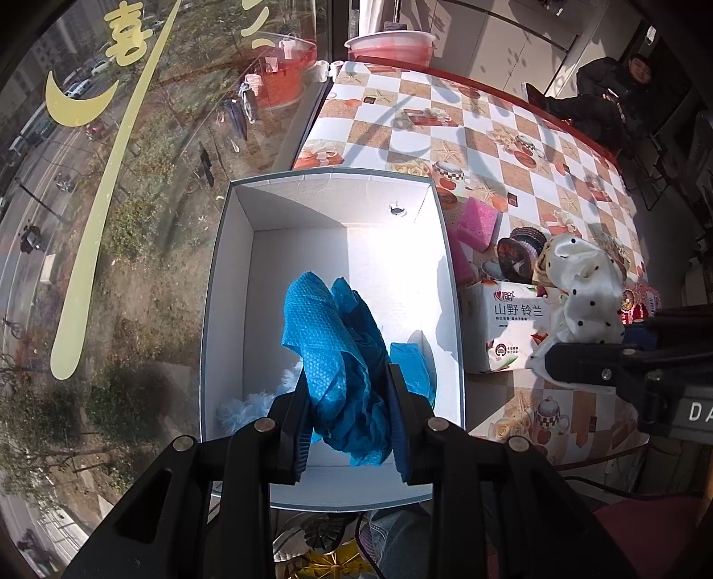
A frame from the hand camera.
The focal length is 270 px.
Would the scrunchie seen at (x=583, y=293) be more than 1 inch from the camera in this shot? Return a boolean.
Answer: true
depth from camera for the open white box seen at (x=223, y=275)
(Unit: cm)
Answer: roughly 22.9 centimeters
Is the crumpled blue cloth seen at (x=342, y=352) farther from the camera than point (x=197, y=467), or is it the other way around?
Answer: the crumpled blue cloth seen at (x=342, y=352)
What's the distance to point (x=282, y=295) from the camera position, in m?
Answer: roughly 0.303 meters
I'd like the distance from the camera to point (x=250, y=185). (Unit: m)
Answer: roughly 0.240 meters
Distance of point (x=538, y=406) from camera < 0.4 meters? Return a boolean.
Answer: true
